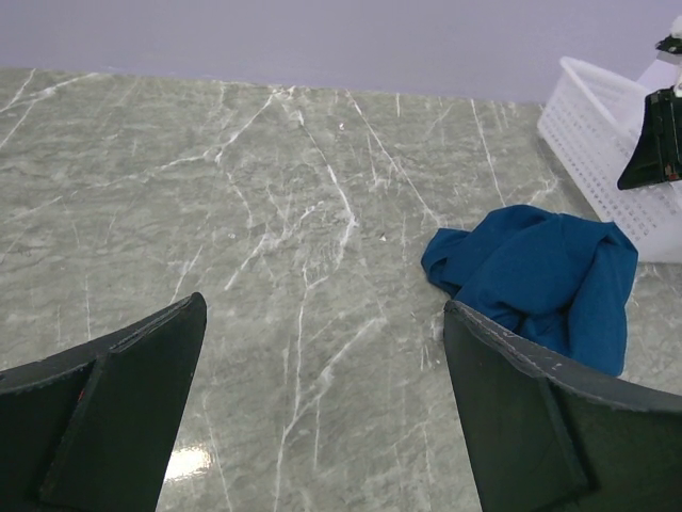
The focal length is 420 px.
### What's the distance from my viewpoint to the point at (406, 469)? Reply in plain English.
Somewhere near 36.6 centimeters.

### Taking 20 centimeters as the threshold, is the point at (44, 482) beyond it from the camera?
no

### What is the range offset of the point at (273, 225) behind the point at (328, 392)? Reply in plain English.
8.8 centimeters.

